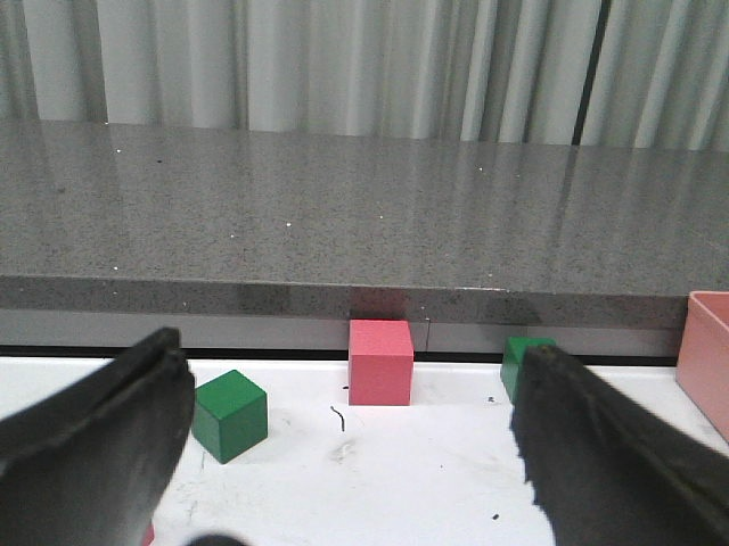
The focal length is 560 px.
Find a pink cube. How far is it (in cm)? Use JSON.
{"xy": [381, 344], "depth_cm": 53.5}
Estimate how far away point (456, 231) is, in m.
0.708
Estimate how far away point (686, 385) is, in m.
0.577
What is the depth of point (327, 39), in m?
1.089
